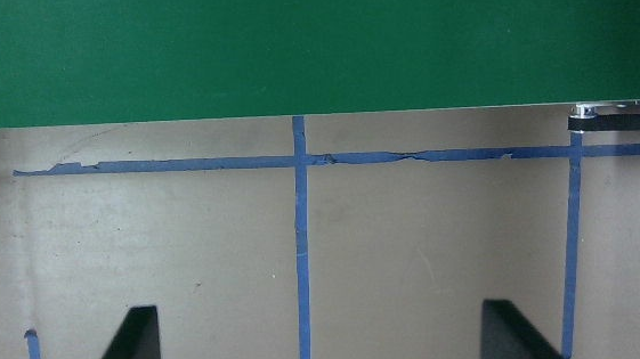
[request] Tell me how far the end effector's fingertips are from the belt @ x=275, y=9. [metres]
[reply] About 0.256 m.
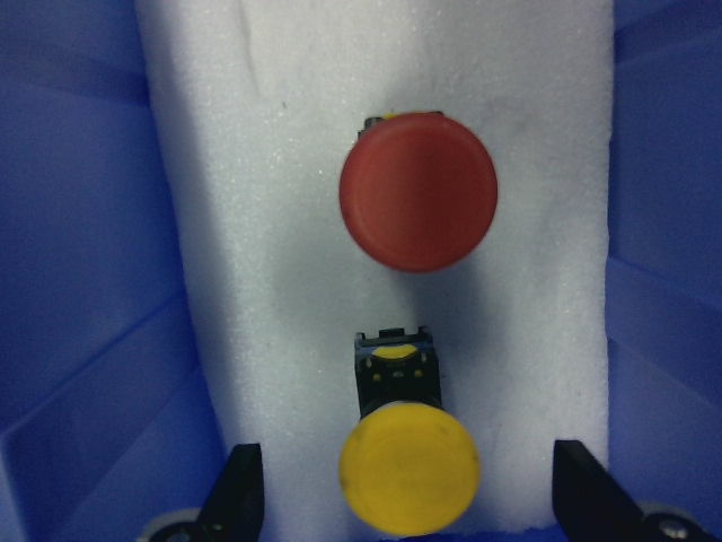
[request] Tell me how far the end effector's fingertips are from the red button @ x=416, y=206. [metres]
[reply] About 0.082 m.
